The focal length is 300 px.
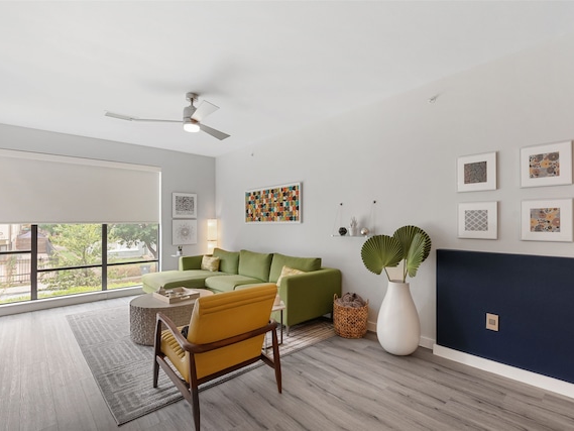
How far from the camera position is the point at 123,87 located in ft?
10.8

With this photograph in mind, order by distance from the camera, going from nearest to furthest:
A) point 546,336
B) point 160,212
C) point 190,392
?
point 190,392 < point 546,336 < point 160,212

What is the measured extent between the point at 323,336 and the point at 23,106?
4.72 m

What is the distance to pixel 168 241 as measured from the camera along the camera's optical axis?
19.7 feet

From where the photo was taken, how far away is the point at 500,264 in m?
2.60

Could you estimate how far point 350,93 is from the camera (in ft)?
11.4

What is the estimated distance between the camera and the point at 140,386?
2506 millimetres

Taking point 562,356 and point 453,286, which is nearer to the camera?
point 562,356

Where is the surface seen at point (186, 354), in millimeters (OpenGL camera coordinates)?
(-698, -968, -2070)

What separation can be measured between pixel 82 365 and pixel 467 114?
4508 millimetres

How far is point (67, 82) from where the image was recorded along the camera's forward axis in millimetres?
3177

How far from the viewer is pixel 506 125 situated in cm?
267

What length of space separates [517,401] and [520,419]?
25 cm

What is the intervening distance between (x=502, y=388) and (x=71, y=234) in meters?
6.17

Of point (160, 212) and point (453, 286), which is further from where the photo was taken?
point (160, 212)

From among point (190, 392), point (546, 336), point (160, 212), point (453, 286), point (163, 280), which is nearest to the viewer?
point (190, 392)

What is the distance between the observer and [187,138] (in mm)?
5262

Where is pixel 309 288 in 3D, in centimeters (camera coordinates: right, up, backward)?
(28, -90, -366)

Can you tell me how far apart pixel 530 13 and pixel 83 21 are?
3.34 m

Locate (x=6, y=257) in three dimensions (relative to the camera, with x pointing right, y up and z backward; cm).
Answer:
(-426, -64, -460)

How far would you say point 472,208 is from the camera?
2835 millimetres

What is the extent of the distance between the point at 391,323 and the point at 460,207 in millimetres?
1350

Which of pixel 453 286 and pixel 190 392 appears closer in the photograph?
pixel 190 392
